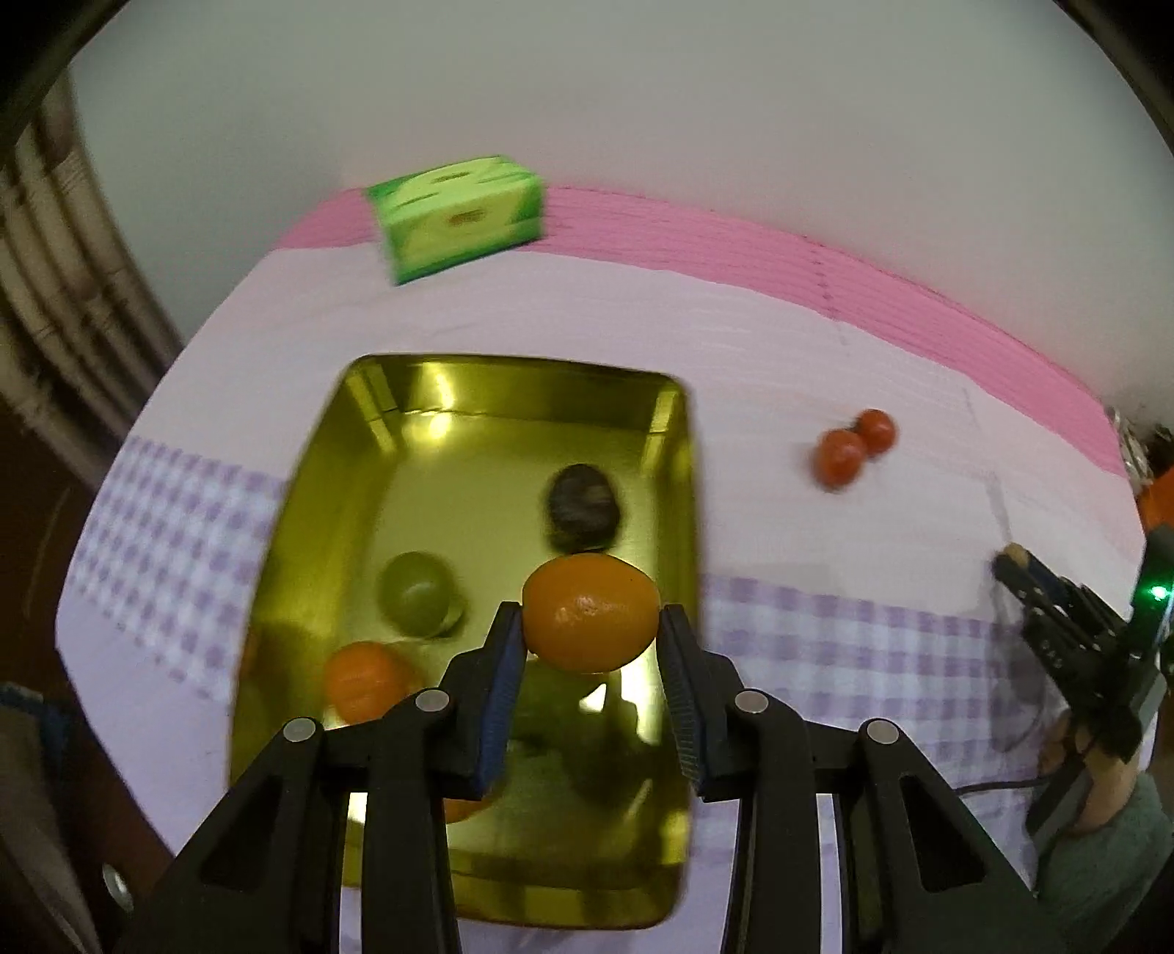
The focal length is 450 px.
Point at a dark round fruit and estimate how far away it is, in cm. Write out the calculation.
Pixel: (580, 507)
Edges: (544, 512), (619, 504)
Size in the image = √((619 - 544)² + (512 - 504)²) = 75 px
Physical size ≈ 3.4 cm
Distance from the camera = focal length × physical size / size in the image = 450 × 3.4 / 75 = 20.4 cm
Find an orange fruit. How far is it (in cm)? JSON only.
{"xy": [591, 613], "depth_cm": 11.6}
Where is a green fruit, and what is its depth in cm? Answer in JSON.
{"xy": [416, 594], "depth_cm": 16.8}
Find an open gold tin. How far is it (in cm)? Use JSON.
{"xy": [307, 513], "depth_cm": 18.0}
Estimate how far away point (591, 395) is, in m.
0.224
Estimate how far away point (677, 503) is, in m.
0.204
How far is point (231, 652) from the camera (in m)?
0.171
